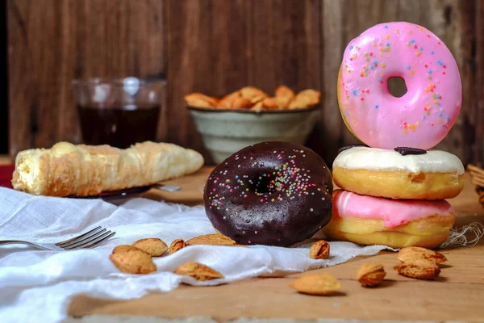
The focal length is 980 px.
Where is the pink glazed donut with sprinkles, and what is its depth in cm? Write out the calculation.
Position in the image: (419, 78)
Endpoints: (372, 27), (428, 148)
Size in the image = sqrt((428 - 372)^2 + (148 - 27)^2) = 133 px
Actual size: about 8.5 cm
Distance from the camera = focal length * actual size / size in the image = 980 * 8.5 / 133 = 62.6 cm
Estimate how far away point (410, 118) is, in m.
0.616
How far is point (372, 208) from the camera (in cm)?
60.3
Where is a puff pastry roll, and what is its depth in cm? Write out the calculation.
Position in the image: (99, 167)
Endpoints: (14, 174), (202, 159)
Size in the image = sqrt((202 - 14)^2 + (174 - 159)^2) = 189 px
Actual size: about 13.5 cm
Distance from the camera = focal length * actual size / size in the image = 980 * 13.5 / 189 = 70.0 cm
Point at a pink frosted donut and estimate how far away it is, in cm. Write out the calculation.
Position in the image: (389, 220)
Endpoints: (332, 217), (452, 224)
Size in the image = sqrt((452 - 332)^2 + (224 - 217)^2) = 120 px
Actual size: about 7.4 cm
Distance from the camera = focal length * actual size / size in the image = 980 * 7.4 / 120 = 60.4 cm
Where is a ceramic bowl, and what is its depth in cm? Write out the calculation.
Position in the image: (250, 127)
Endpoints: (197, 130), (316, 120)
Size in the image = sqrt((316 - 197)^2 + (130 - 120)^2) = 119 px
Actual size: about 10.6 cm
Distance from the camera = focal length * actual size / size in the image = 980 * 10.6 / 119 = 87.3 cm
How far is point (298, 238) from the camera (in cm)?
59.8
